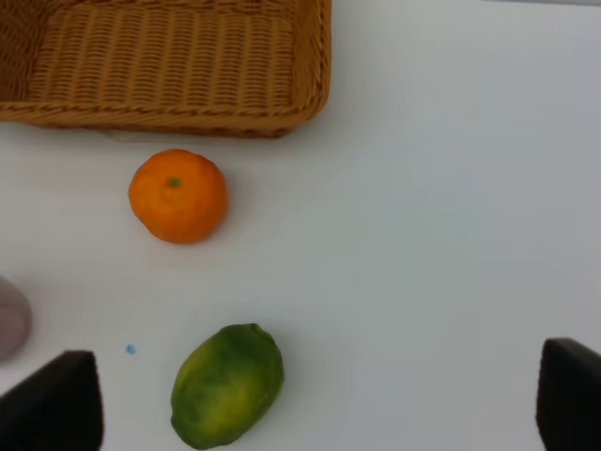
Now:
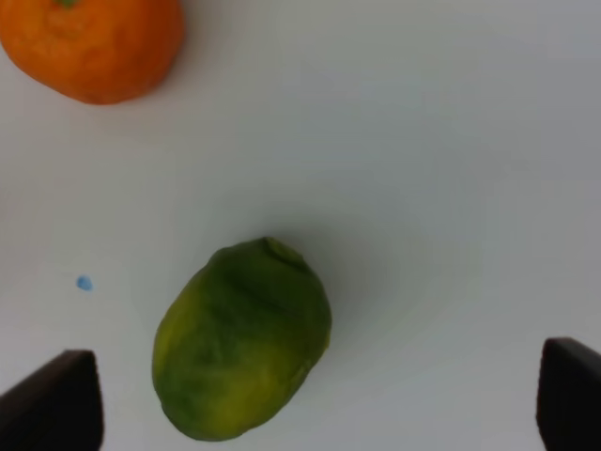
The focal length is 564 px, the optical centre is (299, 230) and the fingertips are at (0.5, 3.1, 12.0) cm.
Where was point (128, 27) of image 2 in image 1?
[202, 202]
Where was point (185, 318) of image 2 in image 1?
[201, 355]
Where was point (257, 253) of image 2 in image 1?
[248, 328]
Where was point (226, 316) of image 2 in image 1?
[226, 356]
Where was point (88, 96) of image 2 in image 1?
[171, 234]
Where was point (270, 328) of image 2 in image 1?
[250, 366]
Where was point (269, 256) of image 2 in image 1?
[254, 331]
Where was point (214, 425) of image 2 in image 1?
[205, 424]
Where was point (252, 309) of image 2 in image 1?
[241, 354]
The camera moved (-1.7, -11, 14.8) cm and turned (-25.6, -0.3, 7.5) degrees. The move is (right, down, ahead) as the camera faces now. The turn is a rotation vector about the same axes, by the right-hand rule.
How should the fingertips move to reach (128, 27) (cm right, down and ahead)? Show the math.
Match in image 1: (202, 202)
Lens distortion: small
With the camera's turn undone = (202, 202) rotated by (25.6, 0.3, -7.5) degrees = (171, -59)
Parallax in y = -59 - 27 = -86 px
Pixels from centre = -59 - 230 = -289 px
Depth = (focal length * move down - pixels from centre * move ahead) / parallax = (564 * (-11) - (-289) * 14.8) / (-86) = (-6204 - (-4277.2)) / (-86) = -1926.8 / (-86) = 22.4 cm
Right of the camera = (x - centre x) * depth / focal length = (128 - 299) * 22.4 / 564 = -6.8 cm
Down from the camera = (y - centre y) * depth / focal length = (27 - 230) * 22.4 / 564 = -8.1 cm
From the fingertips = (right, down, depth) - fingertips = (-6.8, -8.1, 22.4) - (0.5, 3.1, 12.0) = (-7.3, -11.2, 10.4) cm
If I closed now, would that point be between the fingertips? no
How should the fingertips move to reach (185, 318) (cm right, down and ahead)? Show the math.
Match in image 1: (201, 355)
Lens distortion: small
With the camera's turn undone = (201, 355) rotated by (25.6, 0.3, -7.5) degrees = (205, 111)
Parallax in y = 111 - 318 = -207 px
Pixels from centre = 111 - 230 = -119 px
Depth = (focal length * move down - pixels from centre * move ahead) / parallax = (564 * (-11) - (-119) * 14.8) / (-207) = (-6204 - (-1761.2)) / (-207) = -4442.8 / (-207) = 21.5 cm
Right of the camera = (x - centre x) * depth / focal length = (185 - 299) * 21.5 / 564 = -4.3 cm
Down from the camera = (y - centre y) * depth / focal length = (318 - 230) * 21.5 / 564 = 3.4 cm
From the fingertips = (right, down, depth) - fingertips = (-4.3, 3.4, 21.5) - (0.5, 3.1, 12.0) = (-4.8, 0.3, 9.5) cm
If I closed now, would that point be between the fingertips? no
